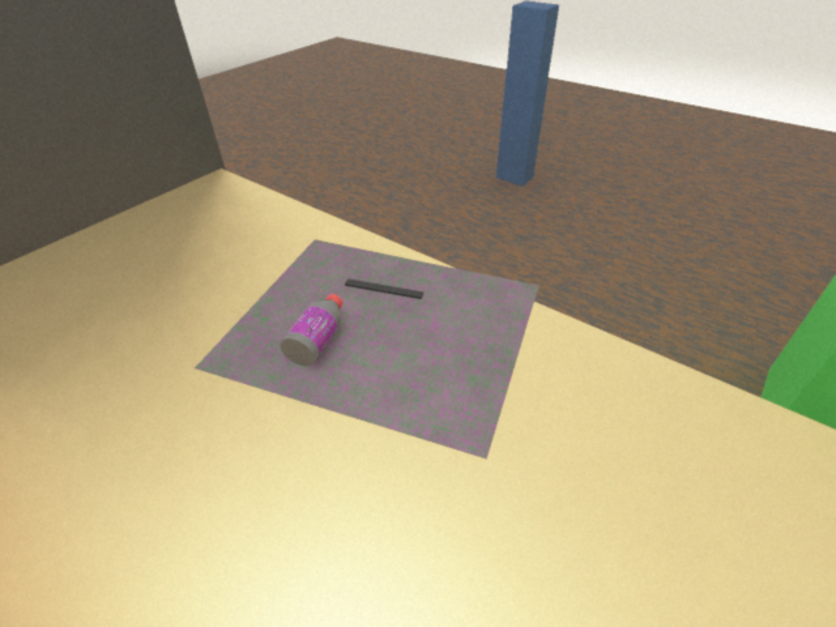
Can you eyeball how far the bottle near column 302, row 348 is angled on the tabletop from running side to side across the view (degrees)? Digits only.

70

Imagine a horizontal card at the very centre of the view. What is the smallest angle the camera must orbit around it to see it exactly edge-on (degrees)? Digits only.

42

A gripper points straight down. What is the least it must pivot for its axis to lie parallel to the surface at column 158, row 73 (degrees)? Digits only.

0

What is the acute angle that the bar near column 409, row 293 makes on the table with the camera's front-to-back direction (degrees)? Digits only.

73

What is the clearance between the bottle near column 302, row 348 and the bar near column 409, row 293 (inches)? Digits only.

3.1

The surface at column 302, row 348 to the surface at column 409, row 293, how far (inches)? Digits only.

9.8

